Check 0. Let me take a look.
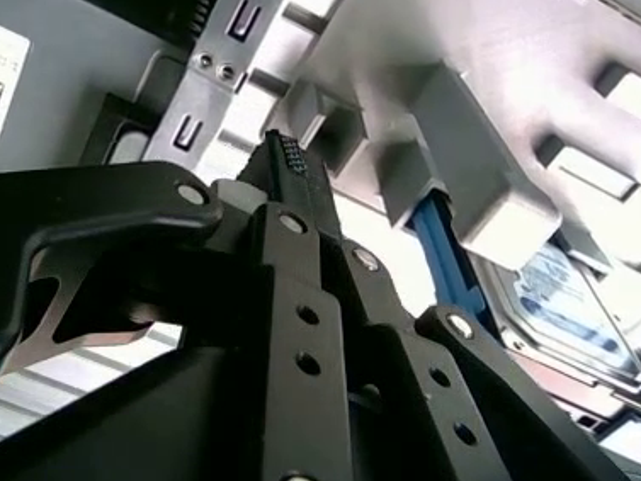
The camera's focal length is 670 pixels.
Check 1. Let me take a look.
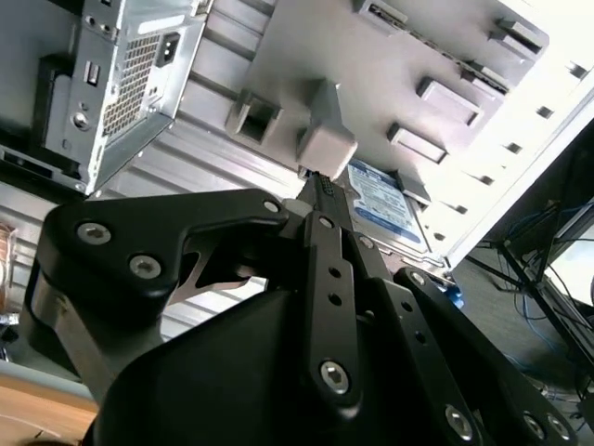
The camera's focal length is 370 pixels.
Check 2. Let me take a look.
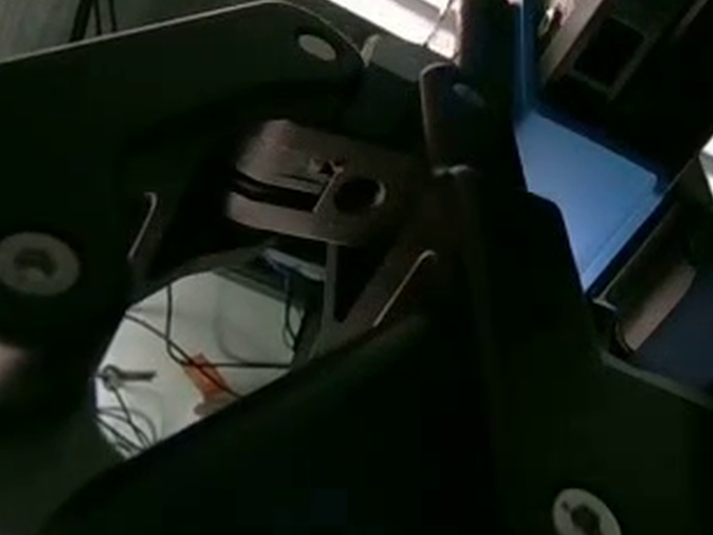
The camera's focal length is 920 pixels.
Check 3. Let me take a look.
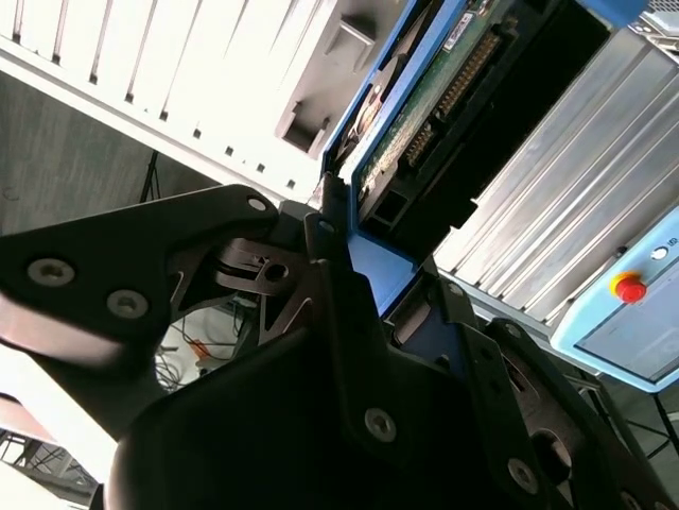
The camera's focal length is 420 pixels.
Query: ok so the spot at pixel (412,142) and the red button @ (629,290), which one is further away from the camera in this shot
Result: red button @ (629,290)
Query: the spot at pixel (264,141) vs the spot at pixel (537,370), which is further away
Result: spot at pixel (264,141)
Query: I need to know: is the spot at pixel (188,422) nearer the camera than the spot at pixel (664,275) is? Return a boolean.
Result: true
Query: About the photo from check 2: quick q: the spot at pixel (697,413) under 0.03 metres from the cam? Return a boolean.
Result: false
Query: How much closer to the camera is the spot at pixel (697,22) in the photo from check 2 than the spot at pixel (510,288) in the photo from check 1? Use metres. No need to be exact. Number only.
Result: 1.24
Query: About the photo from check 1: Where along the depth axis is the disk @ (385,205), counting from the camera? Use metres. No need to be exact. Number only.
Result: 0.30
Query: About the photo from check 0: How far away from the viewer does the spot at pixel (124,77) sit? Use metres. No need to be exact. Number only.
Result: 0.20
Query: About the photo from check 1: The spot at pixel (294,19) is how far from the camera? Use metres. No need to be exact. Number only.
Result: 0.30
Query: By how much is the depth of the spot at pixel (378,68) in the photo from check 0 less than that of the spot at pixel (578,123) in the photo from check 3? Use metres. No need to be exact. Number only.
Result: 0.08
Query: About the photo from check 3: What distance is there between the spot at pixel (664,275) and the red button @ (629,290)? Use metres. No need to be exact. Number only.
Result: 0.06
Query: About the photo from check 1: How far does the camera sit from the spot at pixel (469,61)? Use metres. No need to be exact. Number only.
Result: 0.31
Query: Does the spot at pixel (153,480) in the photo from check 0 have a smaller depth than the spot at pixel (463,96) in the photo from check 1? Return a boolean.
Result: true
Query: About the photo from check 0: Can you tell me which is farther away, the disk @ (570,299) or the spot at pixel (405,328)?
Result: disk @ (570,299)
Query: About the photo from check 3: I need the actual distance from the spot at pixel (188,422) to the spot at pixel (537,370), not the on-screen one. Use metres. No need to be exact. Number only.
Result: 0.09
